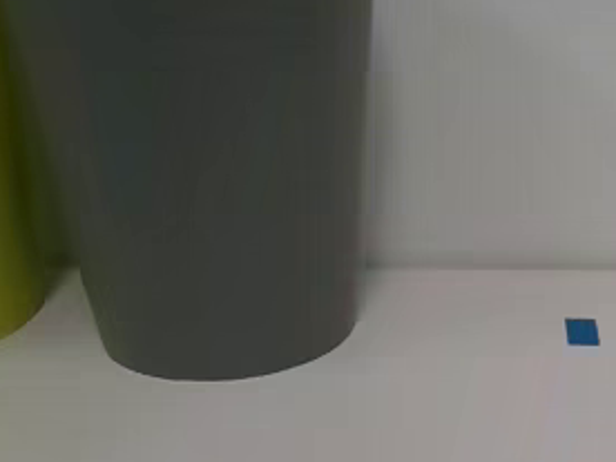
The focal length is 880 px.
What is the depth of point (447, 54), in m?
0.56
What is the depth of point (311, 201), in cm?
45.8
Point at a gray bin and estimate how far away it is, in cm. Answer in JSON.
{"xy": [206, 137], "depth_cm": 41.5}
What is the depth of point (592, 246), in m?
0.63
